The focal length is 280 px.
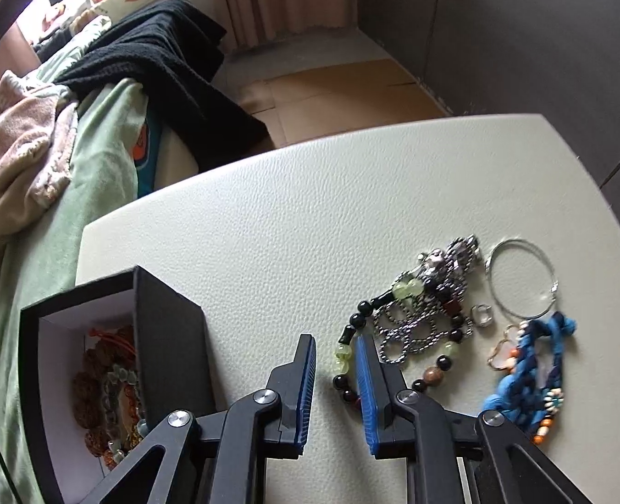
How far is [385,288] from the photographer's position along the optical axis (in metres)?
0.14

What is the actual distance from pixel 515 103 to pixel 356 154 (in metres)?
0.65

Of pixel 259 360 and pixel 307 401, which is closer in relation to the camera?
pixel 307 401

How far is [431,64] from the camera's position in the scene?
766 mm

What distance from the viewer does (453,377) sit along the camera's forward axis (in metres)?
0.11

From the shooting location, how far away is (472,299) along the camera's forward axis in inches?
5.03

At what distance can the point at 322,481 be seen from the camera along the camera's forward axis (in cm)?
9.9

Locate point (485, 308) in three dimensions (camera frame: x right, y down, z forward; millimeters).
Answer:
(91, 28, 124)

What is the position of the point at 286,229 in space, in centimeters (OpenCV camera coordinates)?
(-1.3, -1.2, 15.7)

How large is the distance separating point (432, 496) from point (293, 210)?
14.8 cm

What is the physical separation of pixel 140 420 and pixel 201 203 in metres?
0.14

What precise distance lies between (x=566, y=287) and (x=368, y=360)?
0.14 m

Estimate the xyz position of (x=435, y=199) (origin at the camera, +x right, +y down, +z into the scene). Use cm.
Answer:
(7.4, -3.2, 15.5)

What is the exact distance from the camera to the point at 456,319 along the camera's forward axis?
0.12 m

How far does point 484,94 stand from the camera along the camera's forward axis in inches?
23.33

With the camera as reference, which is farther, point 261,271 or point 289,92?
point 289,92

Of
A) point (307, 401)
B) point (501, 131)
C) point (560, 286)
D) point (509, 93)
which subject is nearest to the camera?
point (307, 401)

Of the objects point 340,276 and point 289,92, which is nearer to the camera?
point 340,276

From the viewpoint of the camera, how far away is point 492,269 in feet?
0.43

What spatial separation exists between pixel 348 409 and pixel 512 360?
84mm

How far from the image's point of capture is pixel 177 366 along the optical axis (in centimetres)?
9.7

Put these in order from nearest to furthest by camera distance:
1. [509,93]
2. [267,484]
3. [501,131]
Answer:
[267,484] → [501,131] → [509,93]

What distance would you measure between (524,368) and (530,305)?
4.5 centimetres
